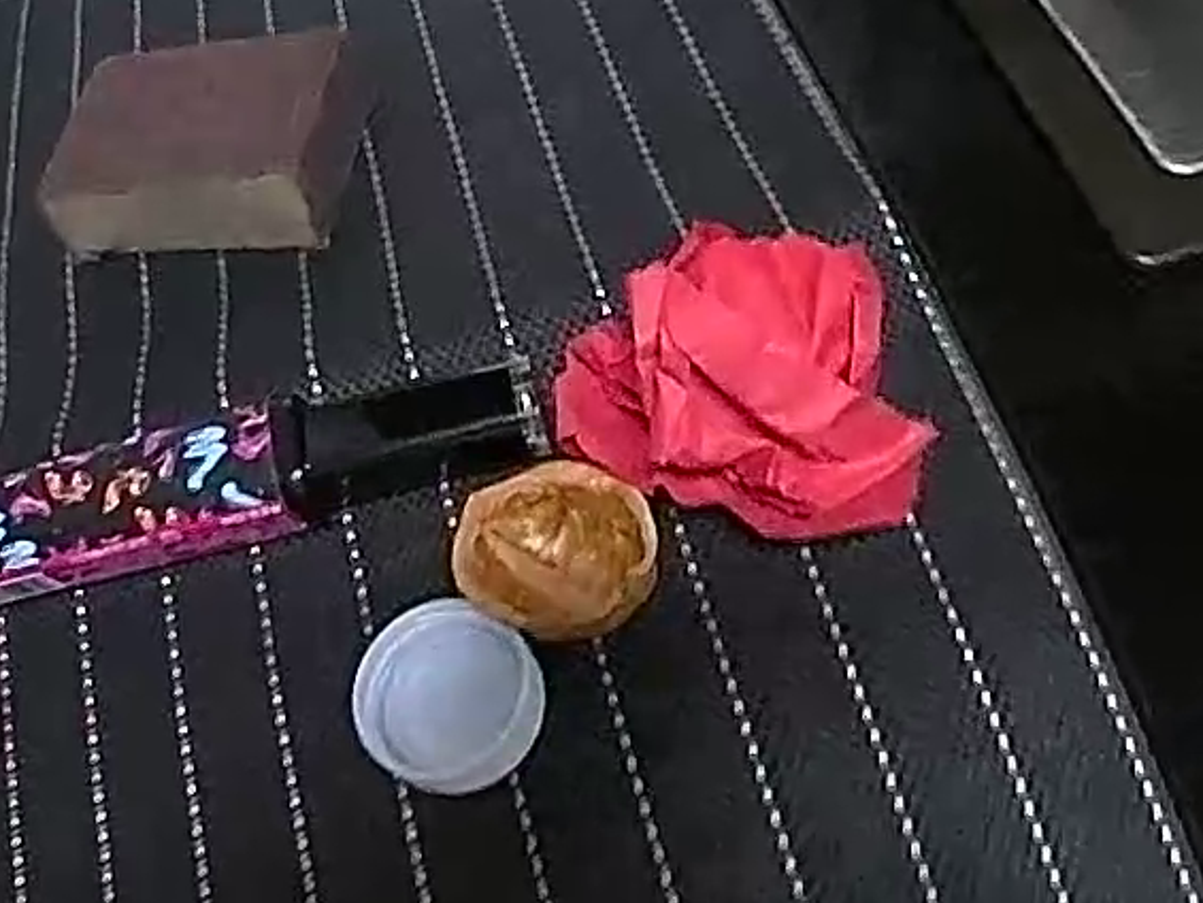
Would nudging the sponge rightward in the camera's view give it more room from the nutshell?
A) yes
B) no
B)
If paint floods the photo upward from the bottom, does the nutshell stay clear of it longer than the sponge?
A) yes
B) no
B)
If this photo were flipped top to bottom, would the lid appear to the left or right of the sponge?
A) left
B) right
B)
Would you need to subtract from the patterned box at (128, 520)'s x-coordinate to reach the centre's x?
A) yes
B) no
B)
